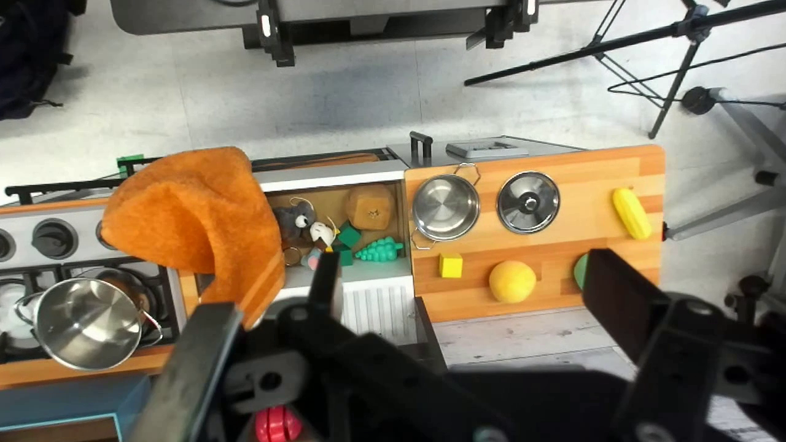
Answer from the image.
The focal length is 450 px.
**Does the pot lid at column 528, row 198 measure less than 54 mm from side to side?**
No.

